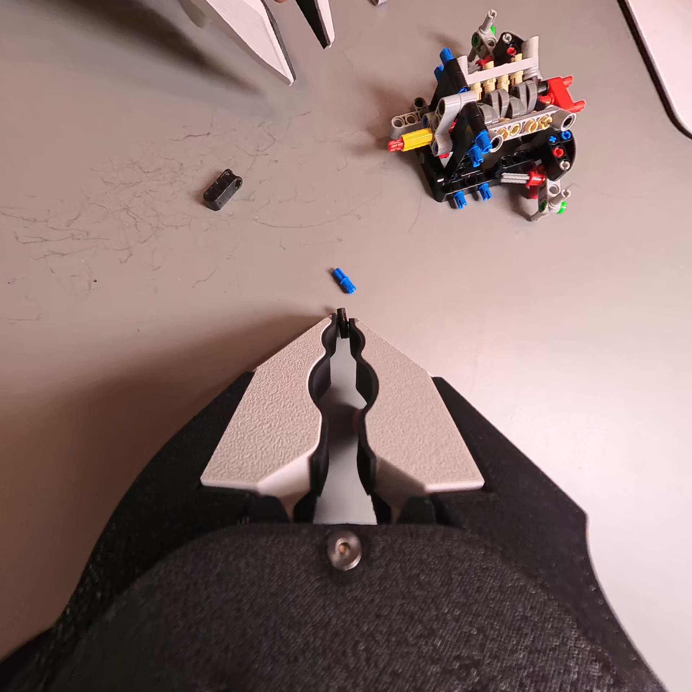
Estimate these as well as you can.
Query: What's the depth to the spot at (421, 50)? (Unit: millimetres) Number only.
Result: 186
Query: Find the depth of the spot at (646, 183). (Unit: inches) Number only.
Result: 7.4
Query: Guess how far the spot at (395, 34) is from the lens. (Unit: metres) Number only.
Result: 0.186
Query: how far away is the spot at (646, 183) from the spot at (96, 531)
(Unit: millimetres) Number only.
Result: 369
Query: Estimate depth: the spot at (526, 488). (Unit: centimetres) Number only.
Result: 6.3
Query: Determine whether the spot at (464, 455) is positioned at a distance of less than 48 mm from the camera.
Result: no
